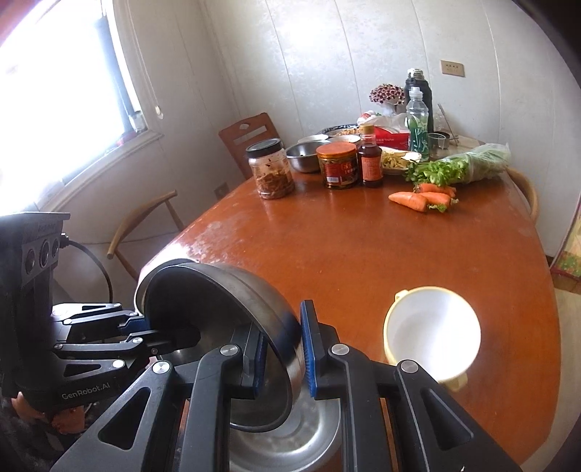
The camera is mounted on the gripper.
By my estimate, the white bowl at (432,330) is 8.4 inches from the camera.
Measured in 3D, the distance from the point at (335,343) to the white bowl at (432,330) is 8.1 inches.
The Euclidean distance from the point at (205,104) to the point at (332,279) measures 55.5 inches.
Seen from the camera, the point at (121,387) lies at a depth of 3.1 inches.
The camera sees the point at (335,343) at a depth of 3.5 inches.
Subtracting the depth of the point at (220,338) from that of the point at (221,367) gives -3.3 inches.
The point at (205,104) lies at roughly 45.6 inches from the camera.
